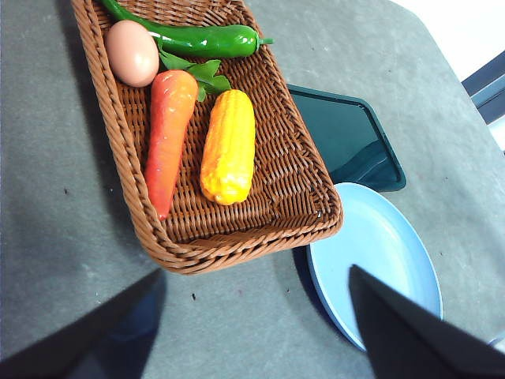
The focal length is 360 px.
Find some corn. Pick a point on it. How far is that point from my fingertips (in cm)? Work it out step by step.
Where the fingertips would meet: at (261, 276), depth: about 12.3 cm
Corn: at (230, 145), depth: about 30.6 cm
Forward = object depth - fingertip depth = 30.6 - 12.3 = 18.3 cm
Right of the fingertips: about -2.5 cm
Down from the fingertips: about -6.8 cm
Straight-line distance = sqrt(forward^2 + right^2 + down^2) = sqrt(18.3^2 + (-2.5)^2 + (-6.8)^2) = 19.7 cm
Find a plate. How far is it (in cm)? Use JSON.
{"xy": [379, 253], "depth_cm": 44.8}
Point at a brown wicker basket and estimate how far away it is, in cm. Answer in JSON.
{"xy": [316, 217], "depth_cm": 33.3}
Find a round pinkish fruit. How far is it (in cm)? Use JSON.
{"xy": [132, 53], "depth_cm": 30.8}
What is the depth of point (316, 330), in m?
0.34
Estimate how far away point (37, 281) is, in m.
0.24
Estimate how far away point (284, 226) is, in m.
0.33
